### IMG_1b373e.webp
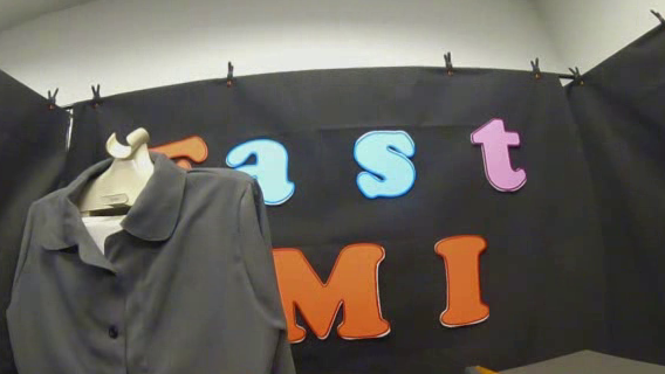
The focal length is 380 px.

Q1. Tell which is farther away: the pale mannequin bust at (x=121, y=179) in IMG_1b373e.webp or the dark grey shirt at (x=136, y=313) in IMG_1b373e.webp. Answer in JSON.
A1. {"value": "pale mannequin bust"}

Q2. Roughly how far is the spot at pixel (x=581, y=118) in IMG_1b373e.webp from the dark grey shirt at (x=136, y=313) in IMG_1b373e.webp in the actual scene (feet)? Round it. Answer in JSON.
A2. {"value_ft": 5}

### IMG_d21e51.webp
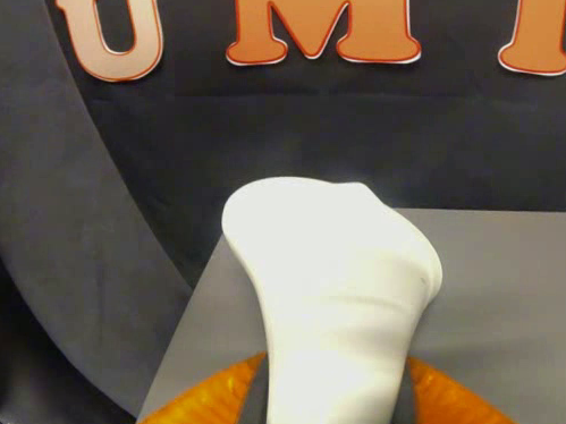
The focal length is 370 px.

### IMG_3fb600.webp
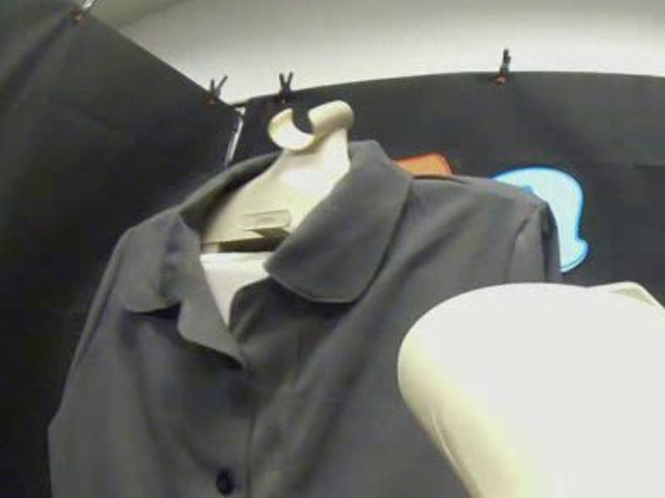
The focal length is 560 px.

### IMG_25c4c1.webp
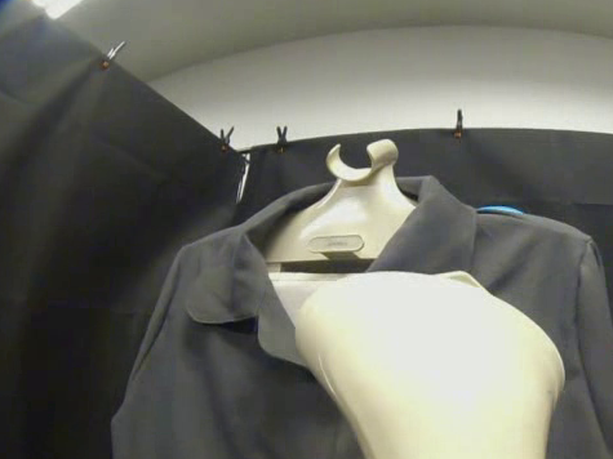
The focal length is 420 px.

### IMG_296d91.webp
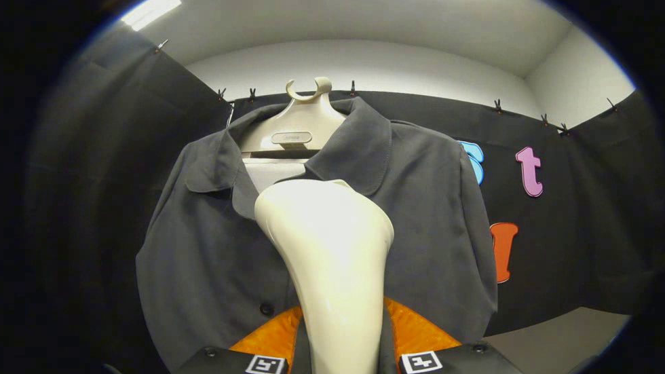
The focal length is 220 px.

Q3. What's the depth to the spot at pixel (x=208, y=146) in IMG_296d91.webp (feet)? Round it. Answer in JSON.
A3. {"value_ft": 1}

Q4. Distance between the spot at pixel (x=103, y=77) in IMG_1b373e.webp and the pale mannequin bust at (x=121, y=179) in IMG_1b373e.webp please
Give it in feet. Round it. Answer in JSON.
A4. {"value_ft": 6}

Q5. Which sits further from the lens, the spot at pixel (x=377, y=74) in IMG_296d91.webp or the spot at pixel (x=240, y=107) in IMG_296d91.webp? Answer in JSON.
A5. {"value": "spot at pixel (x=377, y=74) in IMG_296d91.webp"}

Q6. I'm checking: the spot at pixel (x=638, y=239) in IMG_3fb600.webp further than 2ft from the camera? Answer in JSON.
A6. {"value": true}

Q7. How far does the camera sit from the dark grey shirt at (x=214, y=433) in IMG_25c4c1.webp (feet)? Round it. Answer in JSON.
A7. {"value_ft": 1}

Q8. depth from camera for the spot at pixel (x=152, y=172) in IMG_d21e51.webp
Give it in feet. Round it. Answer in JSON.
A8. {"value_ft": 3}

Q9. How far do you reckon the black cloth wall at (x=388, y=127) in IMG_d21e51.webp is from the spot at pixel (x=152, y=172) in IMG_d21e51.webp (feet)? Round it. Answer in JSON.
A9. {"value_ft": 2}

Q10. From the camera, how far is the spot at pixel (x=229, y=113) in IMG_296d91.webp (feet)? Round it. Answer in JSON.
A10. {"value_ft": 4}

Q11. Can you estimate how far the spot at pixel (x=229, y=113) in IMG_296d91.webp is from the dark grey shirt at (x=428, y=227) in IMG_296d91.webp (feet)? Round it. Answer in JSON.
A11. {"value_ft": 5}

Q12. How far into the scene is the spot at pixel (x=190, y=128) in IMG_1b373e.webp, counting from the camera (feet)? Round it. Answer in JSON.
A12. {"value_ft": 4}

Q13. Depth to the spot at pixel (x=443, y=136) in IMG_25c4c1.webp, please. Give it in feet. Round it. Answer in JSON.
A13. {"value_ft": 4}

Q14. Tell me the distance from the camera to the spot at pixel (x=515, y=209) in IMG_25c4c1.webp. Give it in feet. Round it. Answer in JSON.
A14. {"value_ft": 3}

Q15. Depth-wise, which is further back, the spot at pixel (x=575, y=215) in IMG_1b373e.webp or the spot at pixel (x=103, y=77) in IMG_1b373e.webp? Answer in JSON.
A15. {"value": "spot at pixel (x=103, y=77) in IMG_1b373e.webp"}

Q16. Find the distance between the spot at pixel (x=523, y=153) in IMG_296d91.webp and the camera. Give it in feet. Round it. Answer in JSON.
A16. {"value_ft": 3}

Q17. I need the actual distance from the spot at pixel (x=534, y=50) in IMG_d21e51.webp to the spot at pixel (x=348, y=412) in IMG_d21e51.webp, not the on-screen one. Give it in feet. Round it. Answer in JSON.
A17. {"value_ft": 3}

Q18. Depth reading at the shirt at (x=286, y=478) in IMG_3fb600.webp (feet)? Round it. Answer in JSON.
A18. {"value_ft": 1}

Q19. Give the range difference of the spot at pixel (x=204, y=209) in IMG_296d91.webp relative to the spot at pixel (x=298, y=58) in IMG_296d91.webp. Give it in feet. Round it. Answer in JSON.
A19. {"value_ft": -5}

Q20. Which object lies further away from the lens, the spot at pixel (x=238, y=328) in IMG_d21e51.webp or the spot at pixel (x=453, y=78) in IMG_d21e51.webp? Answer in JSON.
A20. {"value": "spot at pixel (x=453, y=78) in IMG_d21e51.webp"}

